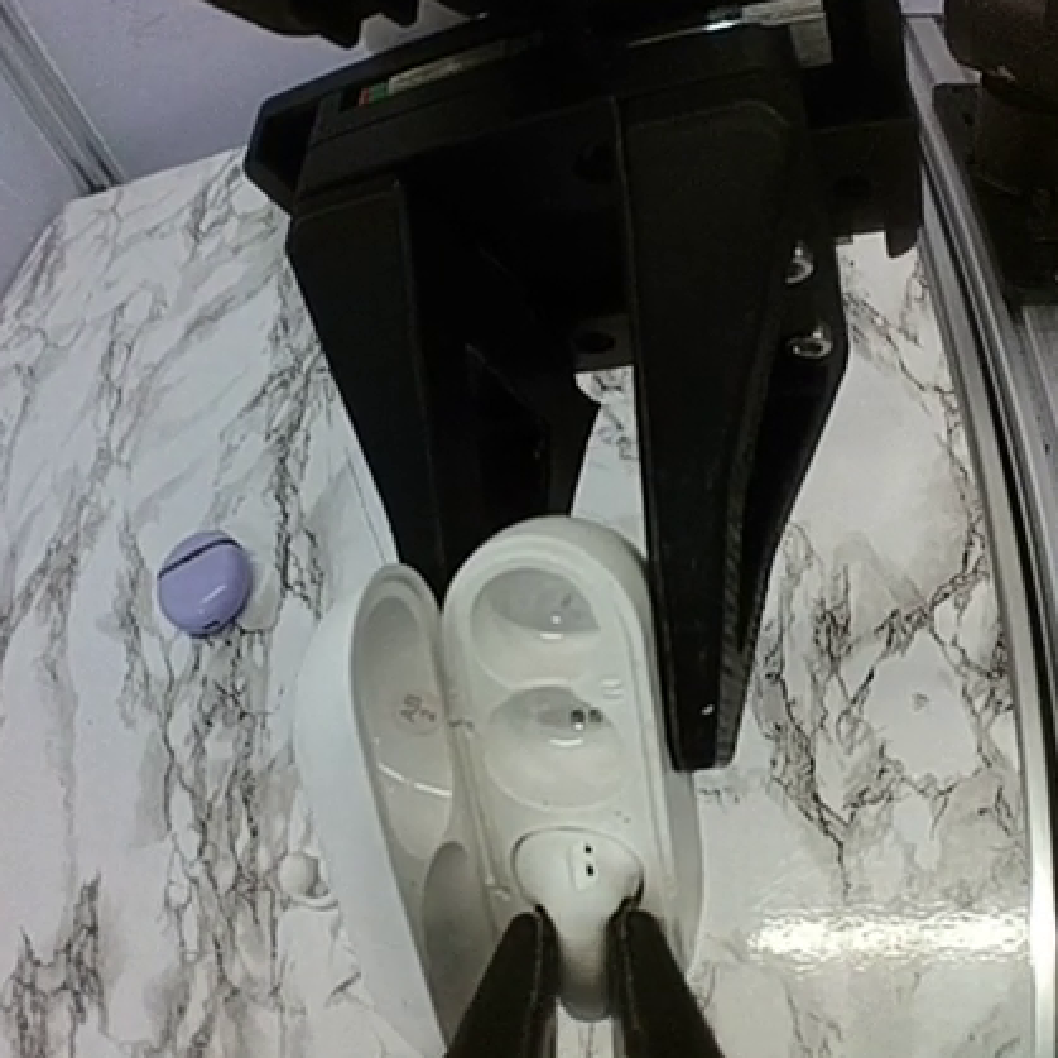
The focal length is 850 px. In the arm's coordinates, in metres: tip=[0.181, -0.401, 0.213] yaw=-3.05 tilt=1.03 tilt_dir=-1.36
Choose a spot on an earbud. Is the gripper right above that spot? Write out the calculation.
Earbud: pixel (579, 877)
Spot straight below the gripper: (584, 948)
Gap right in the image ≈ 0.002 m
Gap up in the image ≈ 0.008 m
Image right, in the arm's axes = (cos(yaw), sin(yaw)) = (cos(-3.05), sin(-3.05)) = (-0.996, -0.091)
Image up, in the arm's axes = (-sin(yaw), cos(yaw)) = (0.091, -0.996)
Move = gap right × image right + gap up × image up = 0.002 × (-0.996, -0.091) + 0.008 × (0.091, -0.996) = (-0.001, -0.008) m
New position = tip + move = (0.181, -0.401) + (-0.001, -0.008) = (0.180, -0.409) m
Length of the move = √((-0.001)² + (-0.008)²) = 0.008 m
Lined up (within 0.02 m)? 0.008 < 0.02, so yes
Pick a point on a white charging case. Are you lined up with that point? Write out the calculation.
White charging case: pixel (486, 725)
Spot straight below the gripper: (584, 948)
Gap right in the image ≈ -0.007 m
Gap up in the image ≈ 0.024 m
Image right, in the arm's axes = (cos(yaw), sin(yaw)) = (cos(-3.05), sin(-3.05)) = (-0.996, -0.091)
Image up, in the arm's axes = (-sin(yaw), cos(yaw)) = (0.091, -0.996)
Move = gap right × image right + gap up × image up = -0.007 × (-0.996, -0.091) + 0.024 × (0.091, -0.996) = (0.009, -0.023) m
New position = tip + move = (0.181, -0.401) + (0.009, -0.023) = (0.190, -0.424) m
Length of the move = √(0.009² + (-0.023)²) = 0.025 m
Lined up (within 0.02 m)? 0.025 ≥ 0.02, so no
